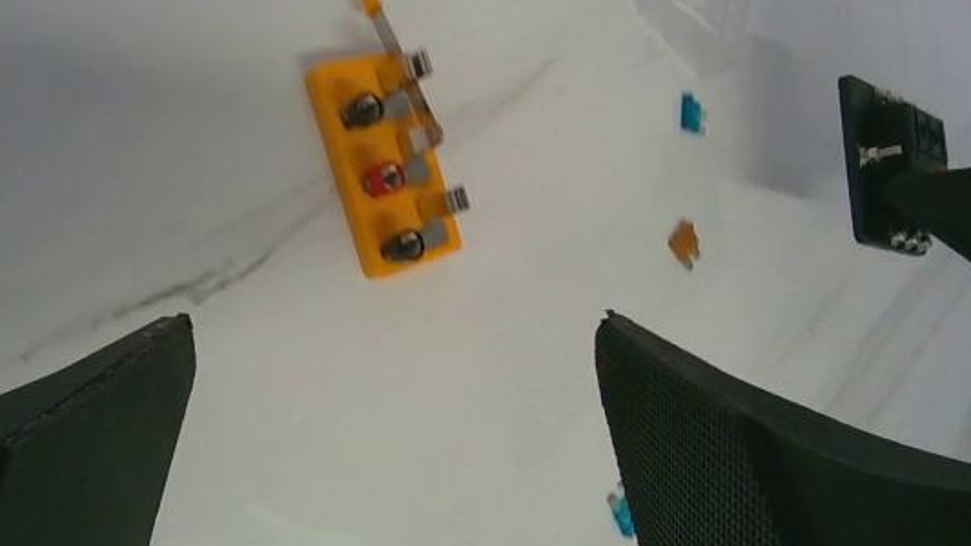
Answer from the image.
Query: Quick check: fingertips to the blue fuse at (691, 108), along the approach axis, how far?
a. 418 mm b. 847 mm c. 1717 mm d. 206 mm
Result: d
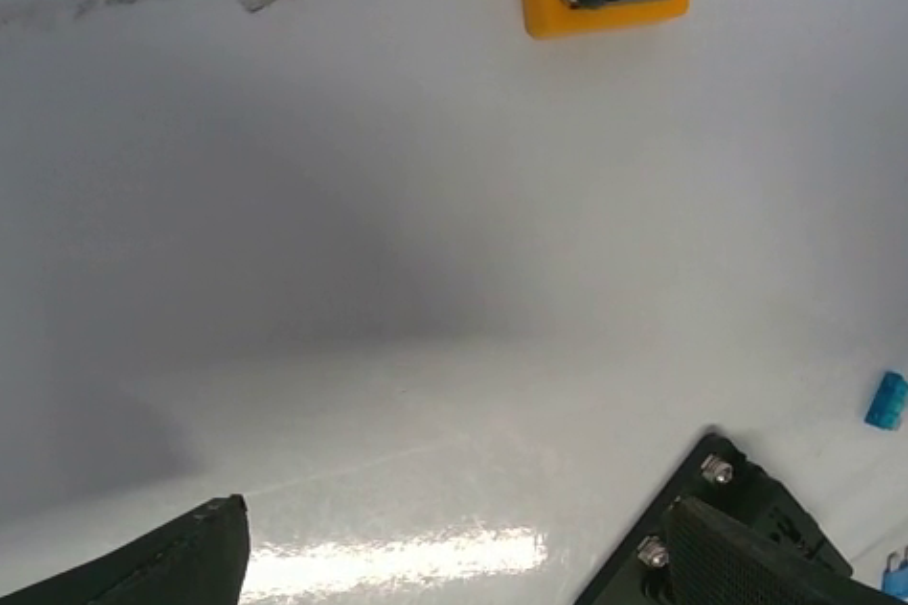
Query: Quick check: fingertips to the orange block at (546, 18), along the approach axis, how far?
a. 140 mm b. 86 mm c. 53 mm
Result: b
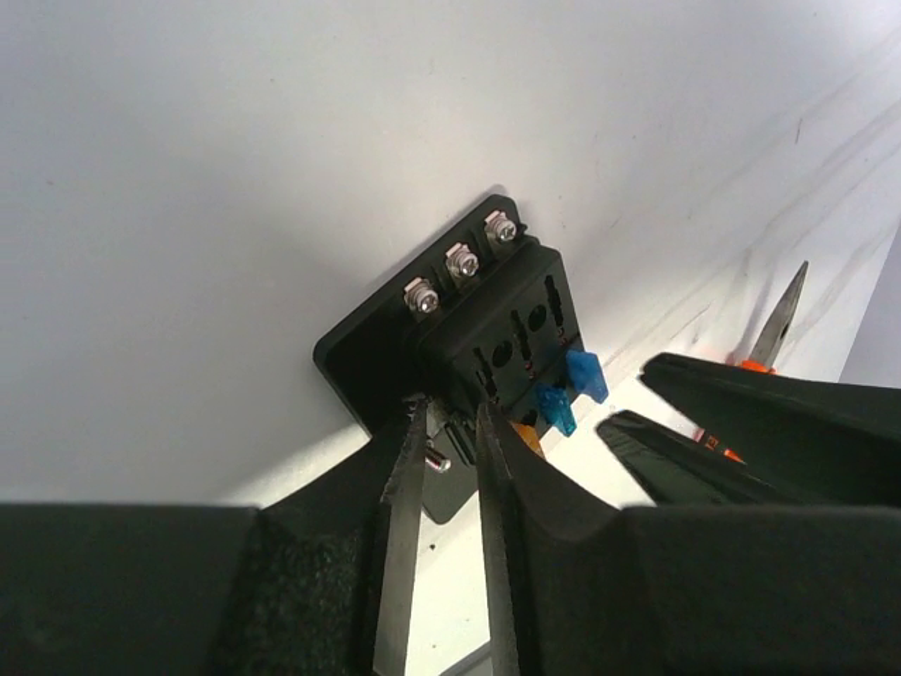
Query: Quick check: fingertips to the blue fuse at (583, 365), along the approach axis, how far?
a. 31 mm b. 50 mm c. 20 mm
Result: c
